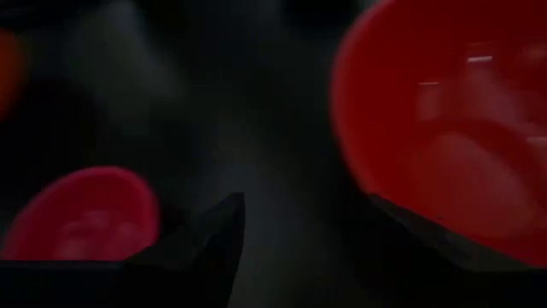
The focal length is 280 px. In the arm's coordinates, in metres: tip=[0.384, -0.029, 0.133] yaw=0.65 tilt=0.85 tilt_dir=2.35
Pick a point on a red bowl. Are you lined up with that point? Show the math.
Red bowl: pixel (444, 128)
Going straight down, the gripper lands at: (311, 253)
Error right in the image: about 0.119 m
Error up in the image: about 0.095 m
Image right, in the arm's axes = (cos(yaw), sin(yaw)) = (cos(0.65), sin(0.65)) = (0.796, 0.605)
Image up, in the arm's axes = (-sin(yaw), cos(yaw)) = (-0.605, 0.796)
Move = error right * image right + error up * image up = 0.119 * (0.796, 0.605) + 0.095 * (-0.605, 0.796) = (0.037, 0.148) m
Goal = tip + move = (0.384, -0.029) + (0.037, 0.148) = (0.421, 0.119) m
Length of the move = sqrt(0.037^2 + 0.148^2) = 0.153 m
Lined up (within 0.02 m)? 0.153 >= 0.02, so no
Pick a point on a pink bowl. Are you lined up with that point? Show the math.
Pink bowl: pixel (81, 213)
Going straight down, the gripper lands at: (311, 253)
Error right in the image: about -0.196 m
Error up in the image: about 0.031 m
Image right, in the arm's axes = (cos(yaw), sin(yaw)) = (cos(0.65), sin(0.65)) = (0.796, 0.605)
Image up, in the arm's axes = (-sin(yaw), cos(yaw)) = (-0.605, 0.796)
Move = error right * image right + error up * image up = -0.196 * (0.796, 0.605) + 0.031 * (-0.605, 0.796) = (-0.175, -0.094) m
Goal = tip + move = (0.384, -0.029) + (-0.175, -0.094) = (0.209, -0.123) m
Length of the move = sqrt((-0.175)^2 + (-0.094)^2) = 0.199 m
Lined up (within 0.02 m)? 0.199 >= 0.02, so no
